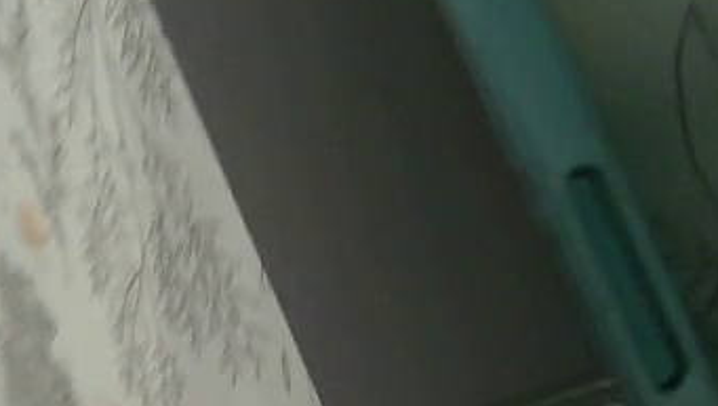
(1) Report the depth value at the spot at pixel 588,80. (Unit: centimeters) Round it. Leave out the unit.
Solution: 9
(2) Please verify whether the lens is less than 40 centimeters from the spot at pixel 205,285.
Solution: yep
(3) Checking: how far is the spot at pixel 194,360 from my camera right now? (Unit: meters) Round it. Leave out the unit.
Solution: 0.18
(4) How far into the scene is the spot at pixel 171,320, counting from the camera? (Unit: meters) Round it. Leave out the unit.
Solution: 0.18
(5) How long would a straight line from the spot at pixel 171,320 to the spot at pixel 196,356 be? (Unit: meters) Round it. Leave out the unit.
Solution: 0.01
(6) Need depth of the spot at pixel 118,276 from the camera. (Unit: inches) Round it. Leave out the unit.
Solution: 8
